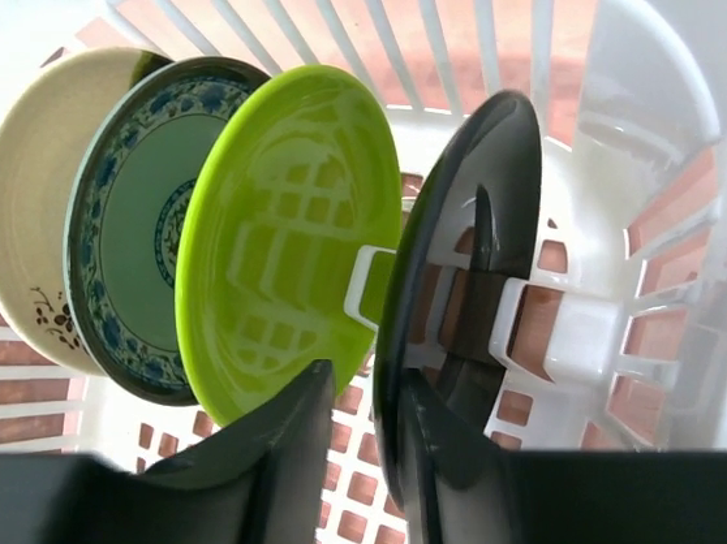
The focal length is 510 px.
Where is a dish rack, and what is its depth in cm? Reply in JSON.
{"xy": [697, 130], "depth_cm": 13.6}
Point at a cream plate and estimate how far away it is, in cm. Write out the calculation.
Pixel: (26, 221)
Opposite edges: (29, 345), (73, 54)
Span in the image = √((73 - 29)² + (345 - 54)²) = 294 px
True span ≈ 11.5 cm
Depth = focal length × true span / span in the image = 510 × 11.5 / 294 = 19.9 cm
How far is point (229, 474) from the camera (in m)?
0.069
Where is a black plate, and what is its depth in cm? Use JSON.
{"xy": [469, 221], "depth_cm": 19.9}
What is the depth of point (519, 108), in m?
0.166
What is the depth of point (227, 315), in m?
0.172
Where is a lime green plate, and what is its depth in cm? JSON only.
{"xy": [293, 233], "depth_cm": 19.7}
